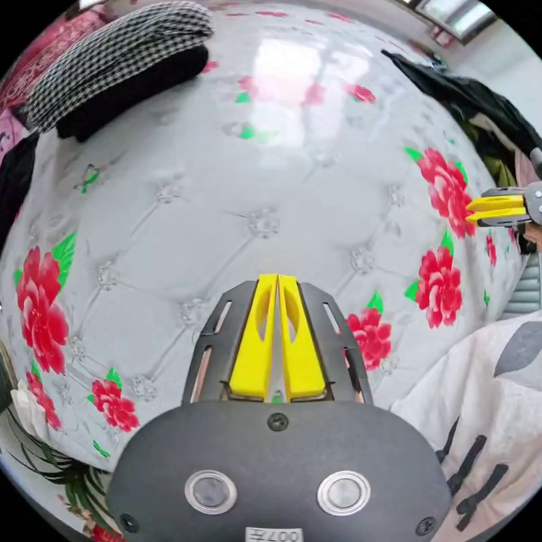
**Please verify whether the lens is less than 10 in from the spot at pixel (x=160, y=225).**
yes

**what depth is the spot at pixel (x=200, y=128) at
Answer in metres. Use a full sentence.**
From the lens, the spot at pixel (x=200, y=128) is about 0.208 m away.

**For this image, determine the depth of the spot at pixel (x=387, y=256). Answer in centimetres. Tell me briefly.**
The spot at pixel (x=387, y=256) sits 21.6 cm from the camera.

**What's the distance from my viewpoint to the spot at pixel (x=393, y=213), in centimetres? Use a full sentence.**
The camera is separated from the spot at pixel (x=393, y=213) by 22.2 cm.

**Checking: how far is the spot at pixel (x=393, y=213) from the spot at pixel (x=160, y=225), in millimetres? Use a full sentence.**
A string stretched from the spot at pixel (x=393, y=213) to the spot at pixel (x=160, y=225) would measure 304 mm.

